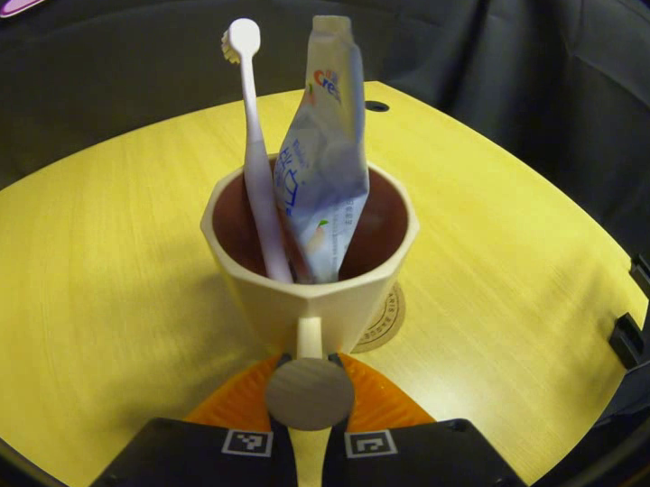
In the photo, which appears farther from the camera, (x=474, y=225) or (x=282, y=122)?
(x=282, y=122)

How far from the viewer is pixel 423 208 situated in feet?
0.96

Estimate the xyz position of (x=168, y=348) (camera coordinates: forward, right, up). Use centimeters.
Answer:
(17.6, -11.3, -8.9)

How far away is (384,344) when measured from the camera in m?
0.20

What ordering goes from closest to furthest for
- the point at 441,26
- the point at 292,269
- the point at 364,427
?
the point at 364,427 → the point at 292,269 → the point at 441,26

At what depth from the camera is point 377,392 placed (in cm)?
9.7

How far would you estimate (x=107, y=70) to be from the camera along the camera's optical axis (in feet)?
0.77

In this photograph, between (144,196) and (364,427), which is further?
(144,196)

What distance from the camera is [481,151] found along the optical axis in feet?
1.30

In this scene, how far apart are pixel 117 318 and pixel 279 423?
0.18m

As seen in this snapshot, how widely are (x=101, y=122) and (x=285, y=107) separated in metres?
0.29

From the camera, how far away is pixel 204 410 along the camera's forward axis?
0.08 metres

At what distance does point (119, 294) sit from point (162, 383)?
9.4 centimetres

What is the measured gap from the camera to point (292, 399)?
8.1 centimetres

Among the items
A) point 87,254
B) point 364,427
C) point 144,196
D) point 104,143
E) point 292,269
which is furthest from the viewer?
point 104,143

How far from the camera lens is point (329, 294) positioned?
0.296 ft

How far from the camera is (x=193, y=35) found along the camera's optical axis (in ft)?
0.87

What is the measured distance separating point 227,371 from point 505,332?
22.7cm

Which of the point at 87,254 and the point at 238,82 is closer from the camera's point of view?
the point at 87,254

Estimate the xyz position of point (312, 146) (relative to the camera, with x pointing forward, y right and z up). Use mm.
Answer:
(92, -4, 37)

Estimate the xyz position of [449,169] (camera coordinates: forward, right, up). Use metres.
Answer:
(0.350, 0.167, 0.111)

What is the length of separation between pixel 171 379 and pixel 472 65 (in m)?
0.83

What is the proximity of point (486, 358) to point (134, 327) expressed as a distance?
279mm
